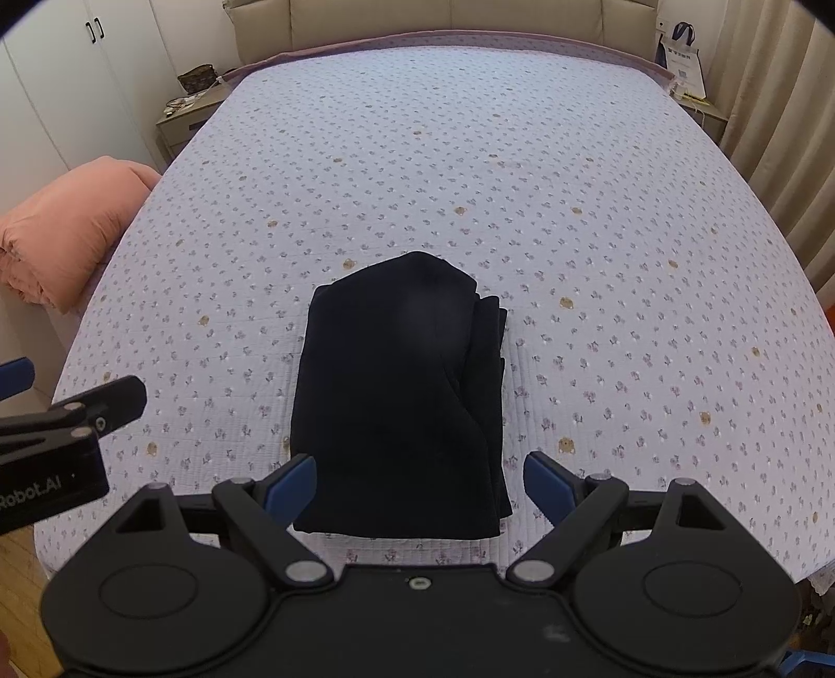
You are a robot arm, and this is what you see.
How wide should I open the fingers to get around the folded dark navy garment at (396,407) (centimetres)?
22.2
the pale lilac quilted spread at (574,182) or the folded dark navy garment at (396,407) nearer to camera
folded dark navy garment
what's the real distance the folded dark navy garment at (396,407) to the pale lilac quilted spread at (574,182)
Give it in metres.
0.646
